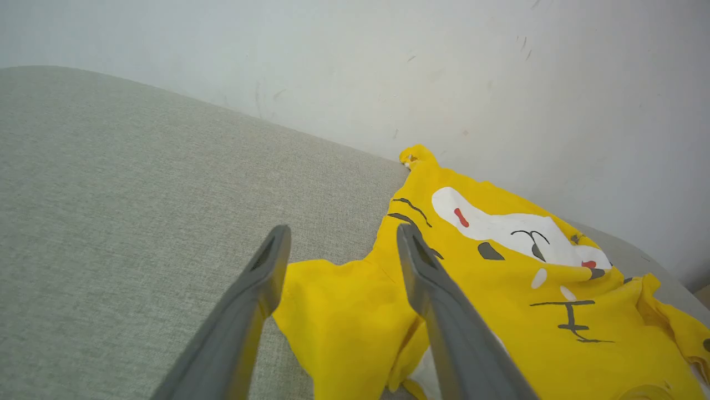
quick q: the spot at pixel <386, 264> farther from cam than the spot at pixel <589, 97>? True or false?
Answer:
false
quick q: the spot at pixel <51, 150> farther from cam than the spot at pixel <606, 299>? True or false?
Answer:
false
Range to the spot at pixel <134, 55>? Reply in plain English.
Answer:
Close to 434 mm.
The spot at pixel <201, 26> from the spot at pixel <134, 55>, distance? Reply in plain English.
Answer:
It comes to 131 mm.
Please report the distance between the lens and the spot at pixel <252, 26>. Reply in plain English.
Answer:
Somewhere near 411 mm.
